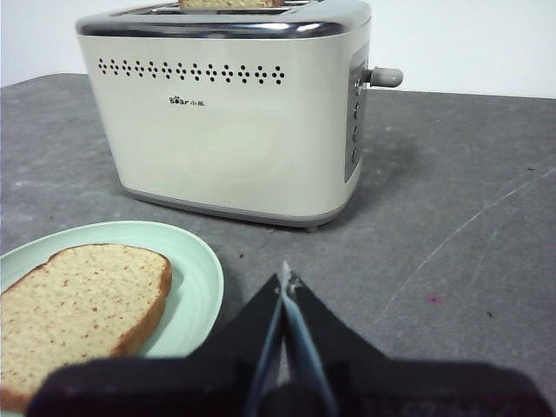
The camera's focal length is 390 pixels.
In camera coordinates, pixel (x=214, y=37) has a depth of 28.2 centimeters.
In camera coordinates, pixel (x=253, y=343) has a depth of 8.5 centimeters.
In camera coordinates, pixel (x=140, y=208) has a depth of 41.5 centimeters.
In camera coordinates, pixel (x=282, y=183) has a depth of 33.3 centimeters.
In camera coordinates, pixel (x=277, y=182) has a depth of 33.3 centimeters.
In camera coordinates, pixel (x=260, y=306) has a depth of 10.4 centimeters.
